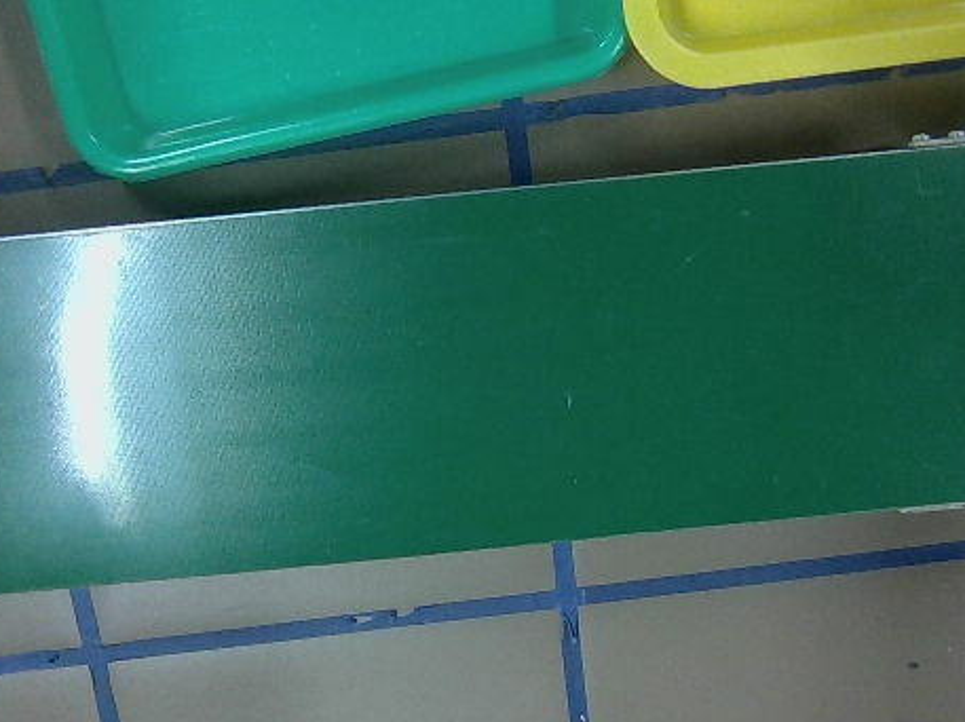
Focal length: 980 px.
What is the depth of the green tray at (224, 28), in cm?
41.7
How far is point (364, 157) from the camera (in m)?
0.454
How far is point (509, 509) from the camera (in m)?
0.415
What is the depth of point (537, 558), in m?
0.497
